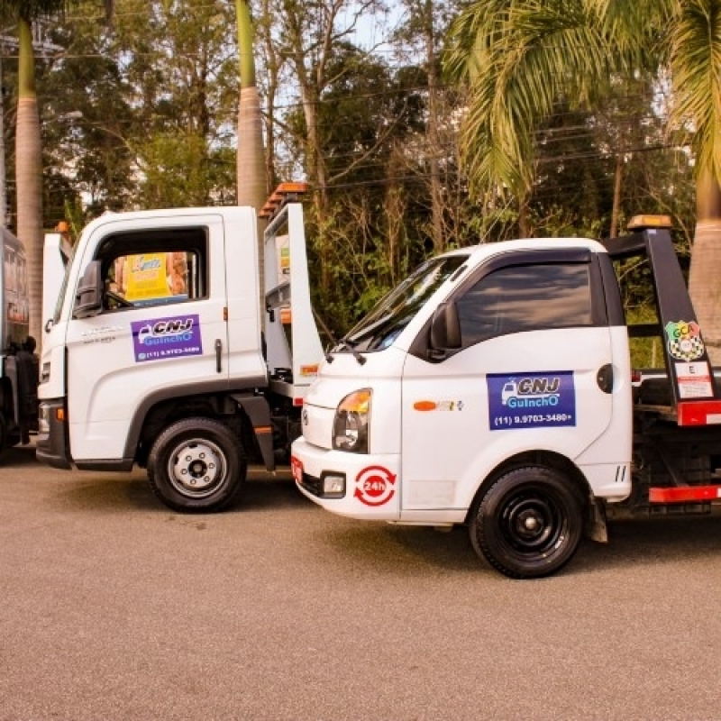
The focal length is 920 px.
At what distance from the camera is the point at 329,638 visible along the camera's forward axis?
4.75m

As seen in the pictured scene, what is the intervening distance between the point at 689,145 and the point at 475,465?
213 inches

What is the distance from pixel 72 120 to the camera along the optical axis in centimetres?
3200

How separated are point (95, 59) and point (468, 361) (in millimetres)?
29294

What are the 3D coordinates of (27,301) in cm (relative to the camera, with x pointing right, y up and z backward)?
(-432, 77, -1191)

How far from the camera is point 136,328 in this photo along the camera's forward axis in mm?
7672

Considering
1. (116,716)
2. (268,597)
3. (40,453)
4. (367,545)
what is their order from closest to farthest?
1. (116,716)
2. (268,597)
3. (367,545)
4. (40,453)

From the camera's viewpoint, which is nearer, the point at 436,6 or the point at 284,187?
the point at 284,187

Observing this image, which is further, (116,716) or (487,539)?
(487,539)

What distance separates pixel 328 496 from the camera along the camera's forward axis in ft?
19.0

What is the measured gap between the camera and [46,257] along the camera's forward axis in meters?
9.05

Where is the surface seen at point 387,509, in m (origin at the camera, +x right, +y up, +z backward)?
(0.16, -0.92, -5.64)

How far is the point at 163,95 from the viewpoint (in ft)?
103

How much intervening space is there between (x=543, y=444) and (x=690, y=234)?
808 inches

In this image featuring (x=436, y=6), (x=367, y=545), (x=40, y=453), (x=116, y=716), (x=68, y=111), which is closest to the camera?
(x=116, y=716)

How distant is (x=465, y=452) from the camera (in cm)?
568

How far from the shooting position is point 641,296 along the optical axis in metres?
12.3

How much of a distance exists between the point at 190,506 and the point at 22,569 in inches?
74.9

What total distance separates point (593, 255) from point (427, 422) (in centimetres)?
160

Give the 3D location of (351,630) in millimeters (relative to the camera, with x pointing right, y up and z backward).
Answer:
(-50, -1439, -4891)

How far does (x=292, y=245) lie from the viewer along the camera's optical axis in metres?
7.99

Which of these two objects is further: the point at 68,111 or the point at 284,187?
the point at 68,111

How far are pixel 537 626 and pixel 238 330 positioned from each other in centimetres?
391
